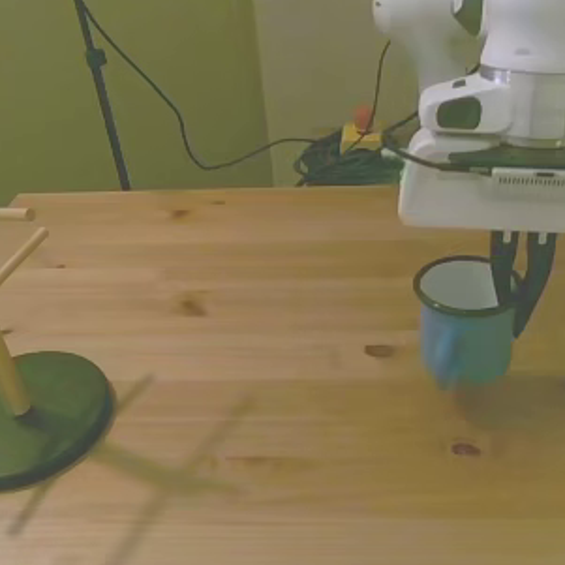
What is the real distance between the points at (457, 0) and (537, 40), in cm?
10.1
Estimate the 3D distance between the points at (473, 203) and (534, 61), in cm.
11.7
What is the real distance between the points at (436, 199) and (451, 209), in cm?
1.4
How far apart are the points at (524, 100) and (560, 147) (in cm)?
5.1
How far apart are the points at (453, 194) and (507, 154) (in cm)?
5.1
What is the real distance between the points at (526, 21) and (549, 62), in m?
0.031
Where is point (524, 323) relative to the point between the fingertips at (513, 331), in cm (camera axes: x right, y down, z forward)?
0.6, -0.8, -1.6
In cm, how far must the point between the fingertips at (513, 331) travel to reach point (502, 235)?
9.3
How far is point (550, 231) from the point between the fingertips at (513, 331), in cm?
9.7
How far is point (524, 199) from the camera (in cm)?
55.8
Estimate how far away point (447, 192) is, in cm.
56.2
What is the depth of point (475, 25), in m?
0.556
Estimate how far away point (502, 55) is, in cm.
51.1
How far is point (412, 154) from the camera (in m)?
0.547
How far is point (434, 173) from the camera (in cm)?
55.8
